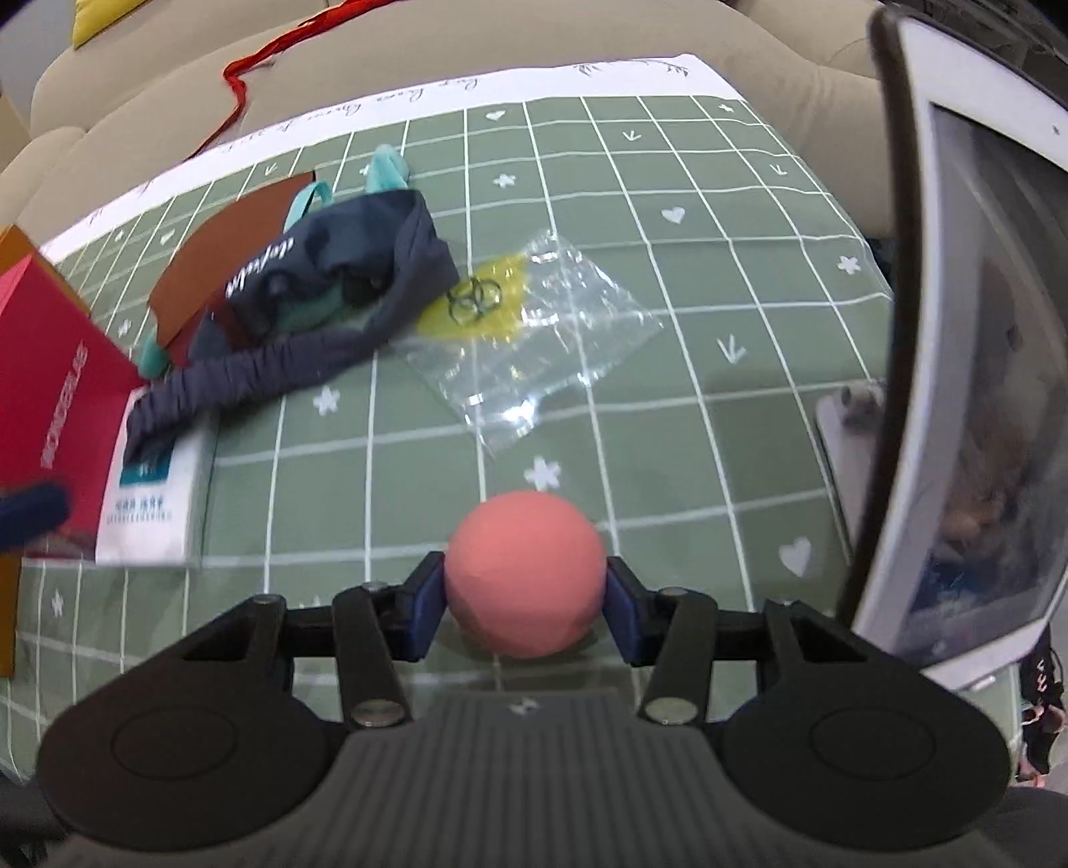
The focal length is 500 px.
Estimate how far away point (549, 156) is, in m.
0.282
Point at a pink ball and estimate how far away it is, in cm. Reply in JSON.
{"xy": [526, 575], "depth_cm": 12.5}
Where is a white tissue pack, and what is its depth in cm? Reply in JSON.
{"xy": [157, 495], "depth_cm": 18.1}
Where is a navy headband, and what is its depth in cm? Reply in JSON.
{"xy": [321, 314], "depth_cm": 21.6}
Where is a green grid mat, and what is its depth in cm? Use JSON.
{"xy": [668, 428], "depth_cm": 19.4}
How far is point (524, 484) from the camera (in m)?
0.189
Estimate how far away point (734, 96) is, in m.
0.320
